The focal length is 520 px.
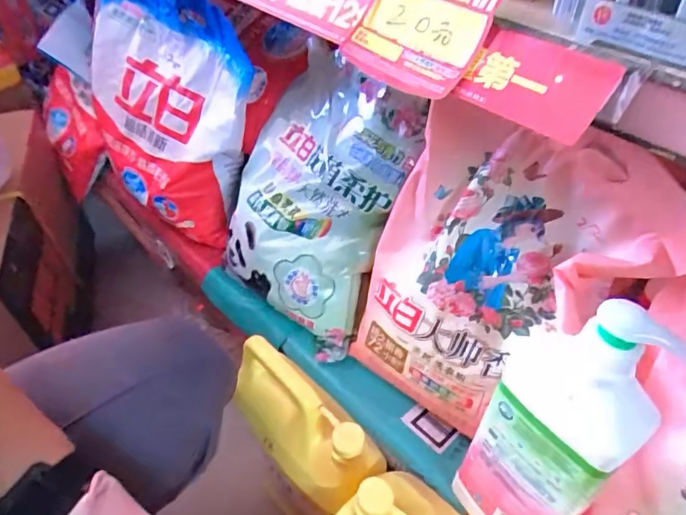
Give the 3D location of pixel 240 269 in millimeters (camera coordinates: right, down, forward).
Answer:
(-125, 14, 627)

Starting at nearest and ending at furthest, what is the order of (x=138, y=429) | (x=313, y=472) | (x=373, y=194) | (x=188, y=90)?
(x=138, y=429) < (x=313, y=472) < (x=373, y=194) < (x=188, y=90)

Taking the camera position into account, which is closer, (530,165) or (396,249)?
(530,165)

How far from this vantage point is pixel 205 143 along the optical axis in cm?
65.6

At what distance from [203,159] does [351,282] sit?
259mm

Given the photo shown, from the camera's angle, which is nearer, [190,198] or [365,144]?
[365,144]

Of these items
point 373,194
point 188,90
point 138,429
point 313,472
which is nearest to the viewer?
point 138,429

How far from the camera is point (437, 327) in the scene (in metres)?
0.48

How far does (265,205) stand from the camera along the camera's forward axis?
601 mm

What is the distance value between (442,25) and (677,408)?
1.145 feet

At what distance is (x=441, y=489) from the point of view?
1.598 feet

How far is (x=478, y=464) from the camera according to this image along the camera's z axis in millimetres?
434

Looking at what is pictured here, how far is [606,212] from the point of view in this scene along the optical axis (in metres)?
0.44

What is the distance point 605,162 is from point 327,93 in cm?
32.9

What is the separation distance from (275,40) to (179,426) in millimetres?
514

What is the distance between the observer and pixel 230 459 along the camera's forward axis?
645 millimetres

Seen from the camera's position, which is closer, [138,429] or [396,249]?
[138,429]

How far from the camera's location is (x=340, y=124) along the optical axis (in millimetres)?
560

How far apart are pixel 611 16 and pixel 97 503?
0.39 metres

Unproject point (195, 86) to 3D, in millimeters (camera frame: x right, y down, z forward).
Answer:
(-196, -227, 686)

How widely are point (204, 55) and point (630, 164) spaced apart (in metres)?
0.51

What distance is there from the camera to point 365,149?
0.52 m

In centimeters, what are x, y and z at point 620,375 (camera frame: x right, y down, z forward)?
(17.1, 7.3, 31.7)
